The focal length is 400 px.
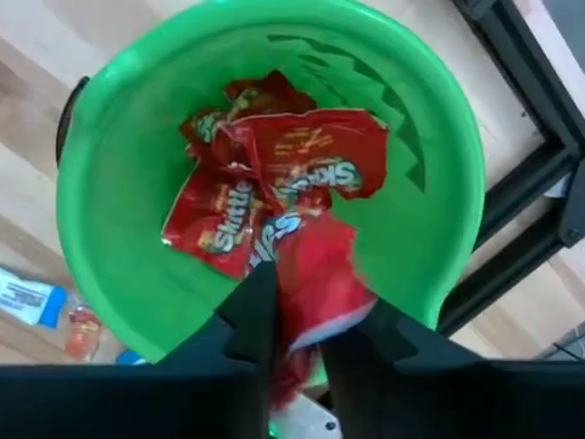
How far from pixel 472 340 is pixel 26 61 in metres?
0.41

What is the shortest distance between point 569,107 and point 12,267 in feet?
1.36

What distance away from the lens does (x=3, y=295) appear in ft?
0.88

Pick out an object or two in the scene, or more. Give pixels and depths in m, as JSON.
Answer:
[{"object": "red packet", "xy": [319, 271], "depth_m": 0.086}]

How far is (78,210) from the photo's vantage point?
140mm

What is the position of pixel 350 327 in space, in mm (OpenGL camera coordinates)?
(11, -21, -78)

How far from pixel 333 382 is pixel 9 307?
0.28m

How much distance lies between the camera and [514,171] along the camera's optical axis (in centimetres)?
31.1

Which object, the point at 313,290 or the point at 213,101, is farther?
the point at 213,101

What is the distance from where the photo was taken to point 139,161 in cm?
19.3

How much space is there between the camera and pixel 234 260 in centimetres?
23.5

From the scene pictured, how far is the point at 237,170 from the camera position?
8.94 inches

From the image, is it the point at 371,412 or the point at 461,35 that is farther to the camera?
the point at 461,35

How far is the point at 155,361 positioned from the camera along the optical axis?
0.17 m

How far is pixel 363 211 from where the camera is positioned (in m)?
0.23

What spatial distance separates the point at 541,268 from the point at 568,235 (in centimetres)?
4.8

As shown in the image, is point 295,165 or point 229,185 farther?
point 229,185

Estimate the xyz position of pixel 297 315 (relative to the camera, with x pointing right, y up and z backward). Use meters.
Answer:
(0.001, -0.020, -0.083)
